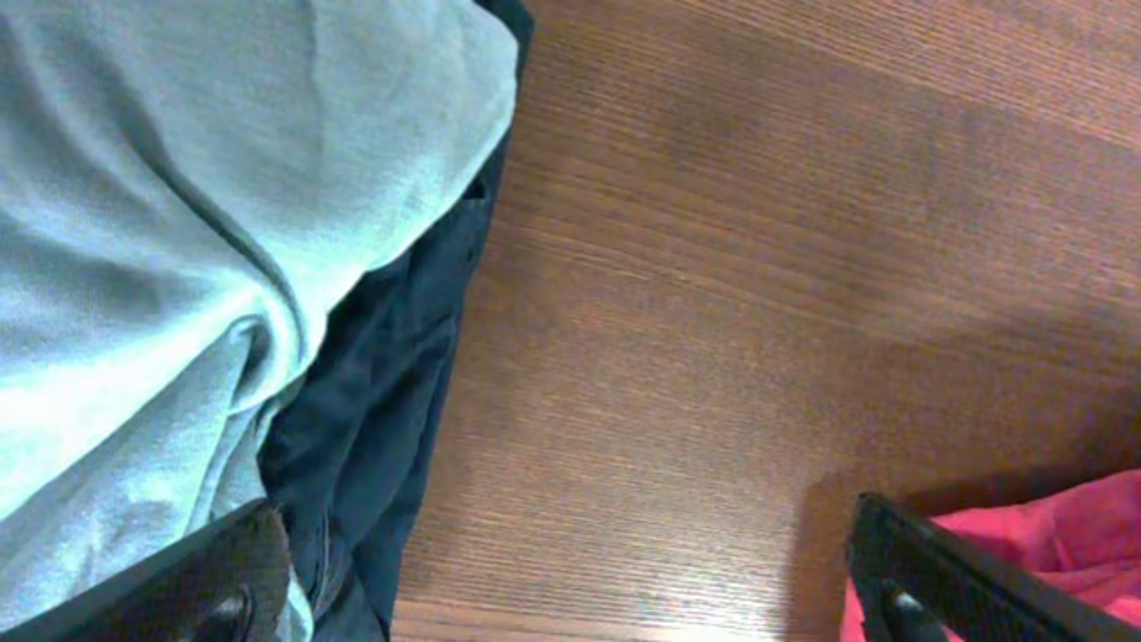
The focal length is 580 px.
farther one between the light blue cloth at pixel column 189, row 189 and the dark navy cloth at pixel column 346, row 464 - The dark navy cloth.
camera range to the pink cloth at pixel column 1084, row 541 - 25 cm.
